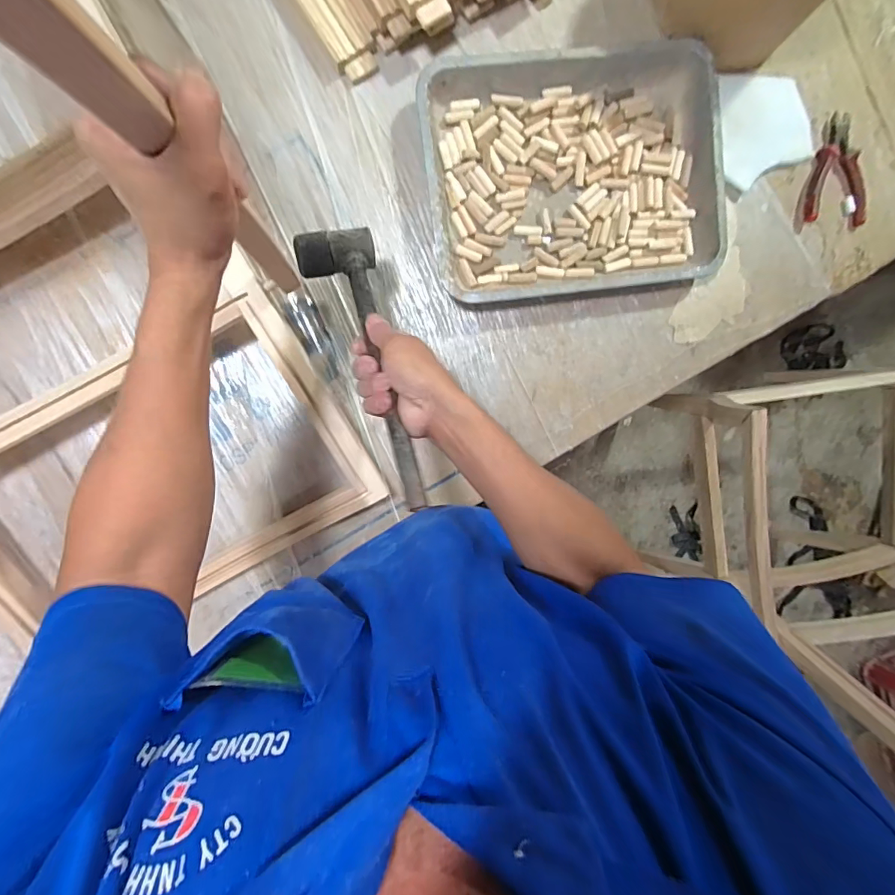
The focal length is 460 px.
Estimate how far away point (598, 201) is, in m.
0.589
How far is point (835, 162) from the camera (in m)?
0.651
